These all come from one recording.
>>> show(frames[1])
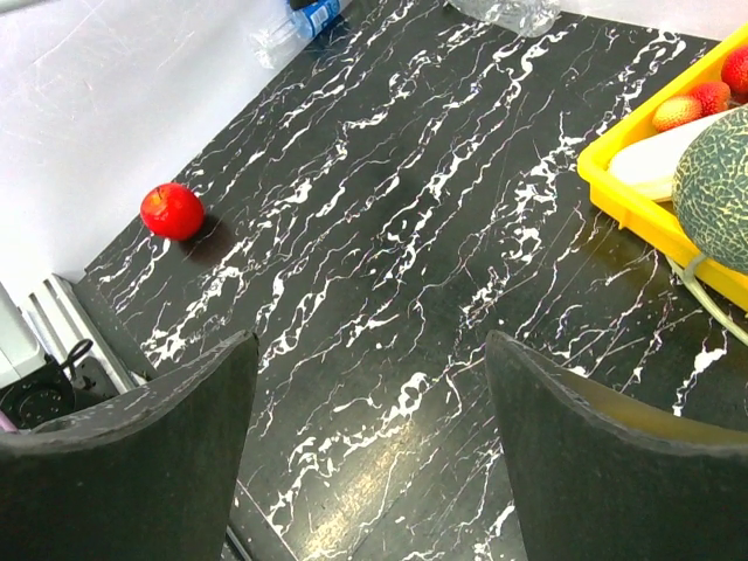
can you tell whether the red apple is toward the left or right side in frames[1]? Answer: left
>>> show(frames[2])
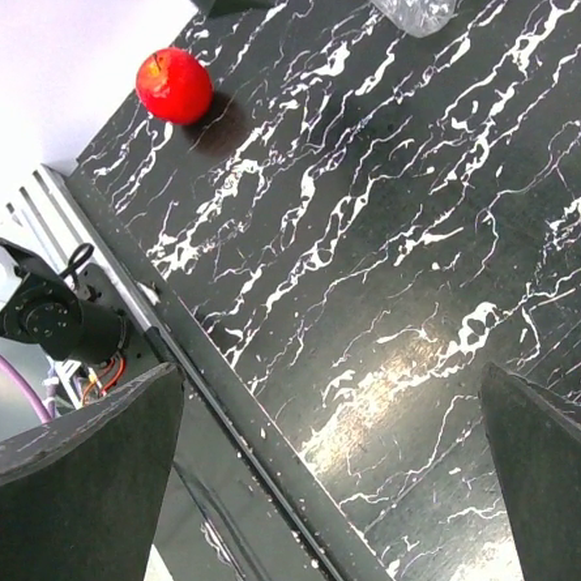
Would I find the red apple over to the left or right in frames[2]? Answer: left
